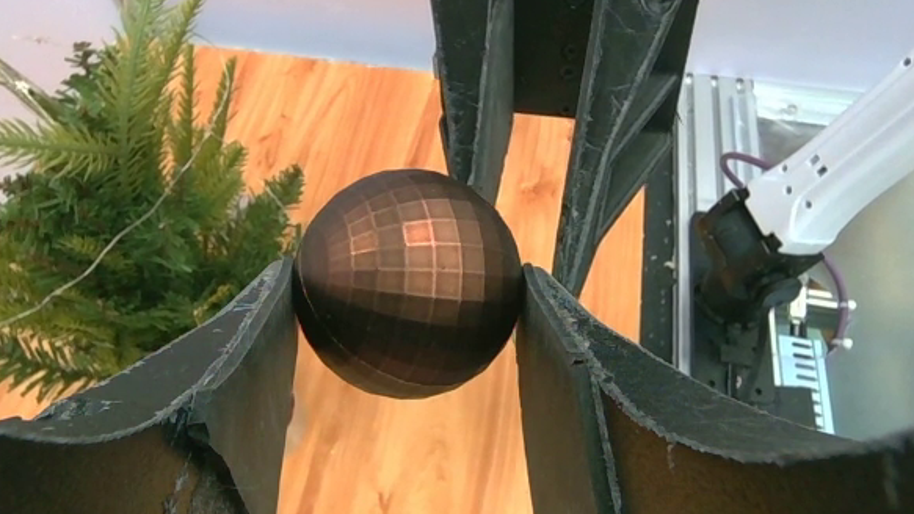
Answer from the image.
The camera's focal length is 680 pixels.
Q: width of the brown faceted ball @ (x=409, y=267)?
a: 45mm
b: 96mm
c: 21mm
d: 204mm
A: a
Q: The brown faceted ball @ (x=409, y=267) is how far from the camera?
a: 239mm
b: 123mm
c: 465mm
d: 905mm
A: b
